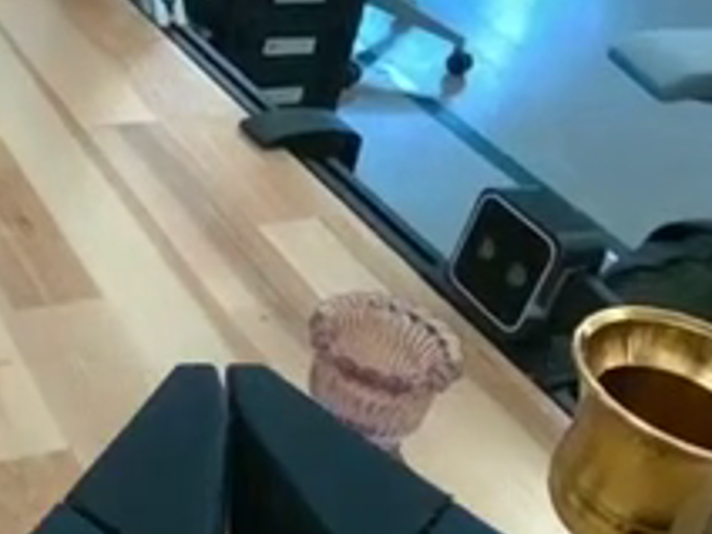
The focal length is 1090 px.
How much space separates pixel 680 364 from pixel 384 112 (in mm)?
2498

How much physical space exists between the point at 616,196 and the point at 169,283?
209.9 cm

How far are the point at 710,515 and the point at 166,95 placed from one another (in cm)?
46.7

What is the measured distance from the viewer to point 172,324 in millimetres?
417

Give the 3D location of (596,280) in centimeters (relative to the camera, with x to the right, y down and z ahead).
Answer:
(8.9, 0.5, 44.7)

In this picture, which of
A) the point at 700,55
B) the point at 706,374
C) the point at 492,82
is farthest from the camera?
the point at 492,82

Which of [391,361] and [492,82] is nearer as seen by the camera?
[391,361]

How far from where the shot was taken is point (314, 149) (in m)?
0.566

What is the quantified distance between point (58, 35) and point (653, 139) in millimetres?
2289

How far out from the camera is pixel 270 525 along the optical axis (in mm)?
84

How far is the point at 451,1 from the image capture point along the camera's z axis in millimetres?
3290

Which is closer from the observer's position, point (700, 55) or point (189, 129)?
point (189, 129)

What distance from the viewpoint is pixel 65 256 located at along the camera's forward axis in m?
0.436

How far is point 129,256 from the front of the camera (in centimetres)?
44.8

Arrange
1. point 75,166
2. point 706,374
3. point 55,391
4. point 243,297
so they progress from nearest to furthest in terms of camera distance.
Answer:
point 706,374 < point 55,391 < point 243,297 < point 75,166

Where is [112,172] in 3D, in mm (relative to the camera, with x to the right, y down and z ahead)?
(-115, -44, 500)

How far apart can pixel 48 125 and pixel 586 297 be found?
264 millimetres

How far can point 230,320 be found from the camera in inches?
16.89

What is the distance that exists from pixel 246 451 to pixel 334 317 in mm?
198

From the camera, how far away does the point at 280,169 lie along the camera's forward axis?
542 mm

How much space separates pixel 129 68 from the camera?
60.3cm

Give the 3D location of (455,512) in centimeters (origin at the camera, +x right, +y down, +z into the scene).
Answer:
(0.6, 1.6, 7.6)

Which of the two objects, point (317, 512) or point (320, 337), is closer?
point (317, 512)
